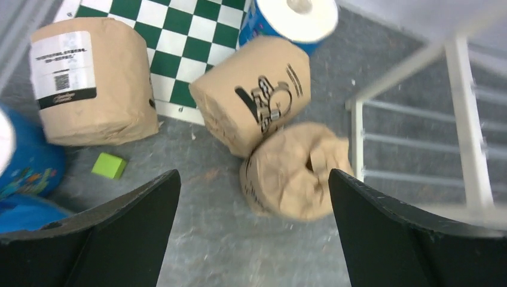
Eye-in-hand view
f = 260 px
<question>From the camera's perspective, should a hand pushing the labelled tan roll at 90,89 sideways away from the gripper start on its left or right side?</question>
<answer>Right</answer>
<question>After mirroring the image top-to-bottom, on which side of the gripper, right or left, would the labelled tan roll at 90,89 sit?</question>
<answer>Left</answer>
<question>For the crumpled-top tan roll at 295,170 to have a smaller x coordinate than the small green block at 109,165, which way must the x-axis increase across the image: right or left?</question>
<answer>Left</answer>
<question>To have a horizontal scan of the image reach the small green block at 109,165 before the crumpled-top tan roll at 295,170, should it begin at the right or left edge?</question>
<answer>Left</answer>
